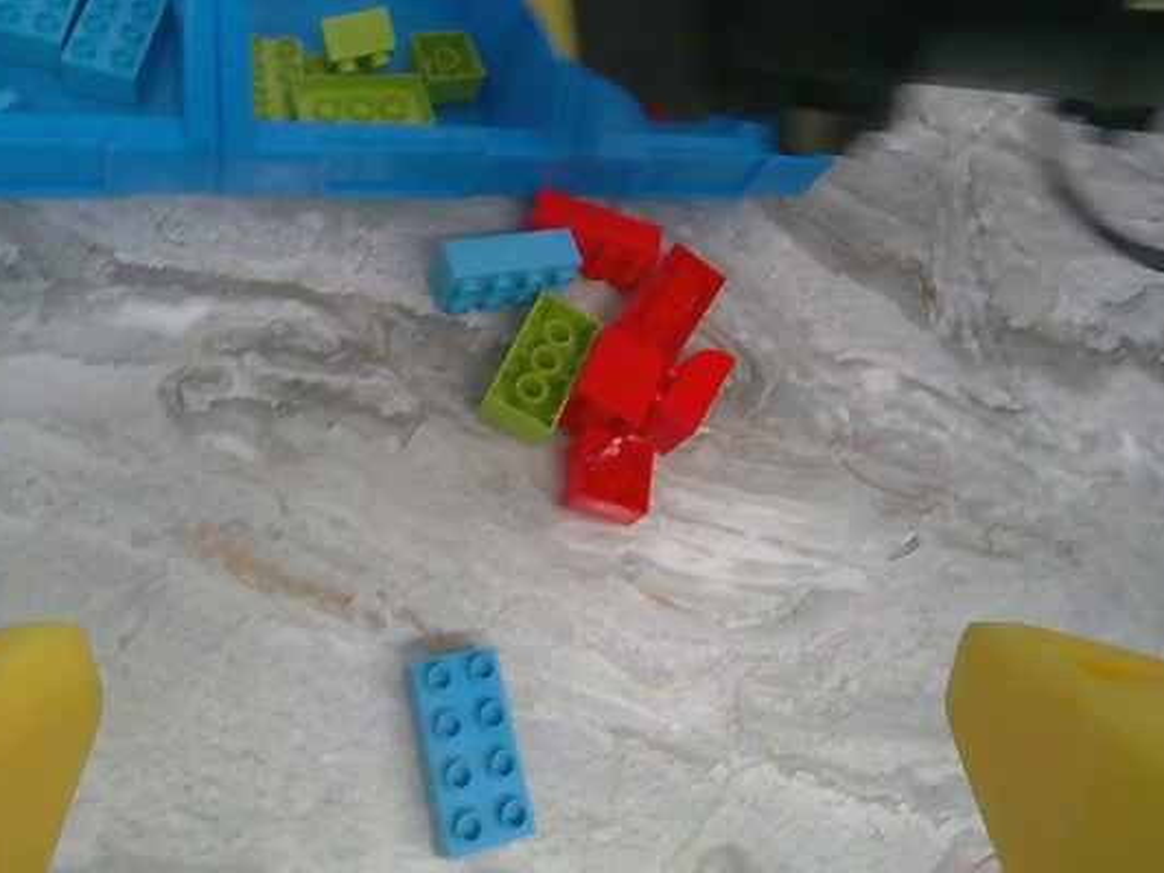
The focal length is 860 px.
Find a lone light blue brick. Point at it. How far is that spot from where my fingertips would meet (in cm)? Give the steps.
Where the fingertips would meet: pixel (521, 672), depth ≈ 9.3 cm
Lone light blue brick: pixel (473, 749), depth ≈ 29.6 cm
Ahead = object depth − fingertip depth = 29.6 − 9.3 = 20.3 cm
Right of the fingertips ≈ -1.4 cm
Down from the fingertips ≈ 10.4 cm
Distance = √(ahead² + right² + down²) = √(20.3² + (-1.4)² + 10.4²) = 22.9 cm
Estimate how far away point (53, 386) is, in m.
0.33
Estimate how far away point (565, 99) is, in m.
0.38
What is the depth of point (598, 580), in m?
0.36
